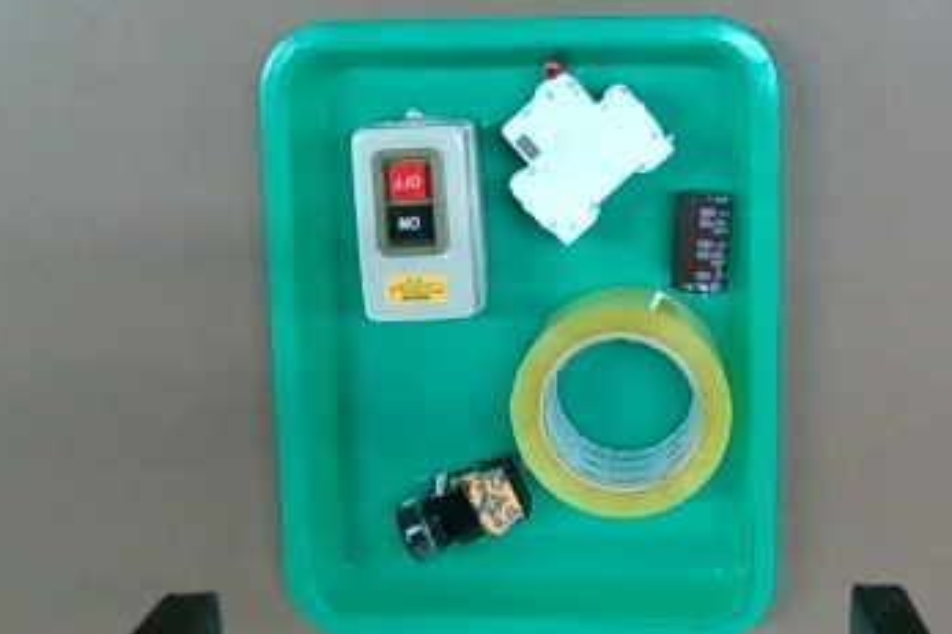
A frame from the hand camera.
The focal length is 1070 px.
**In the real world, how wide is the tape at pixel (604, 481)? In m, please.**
About 0.109 meters.

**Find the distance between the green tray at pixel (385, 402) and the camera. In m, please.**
I'd estimate 0.590 meters.

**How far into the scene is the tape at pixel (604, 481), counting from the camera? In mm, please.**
About 544 millimeters from the camera.

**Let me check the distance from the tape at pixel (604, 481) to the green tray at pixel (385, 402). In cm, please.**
My estimate is 13.4 centimeters.

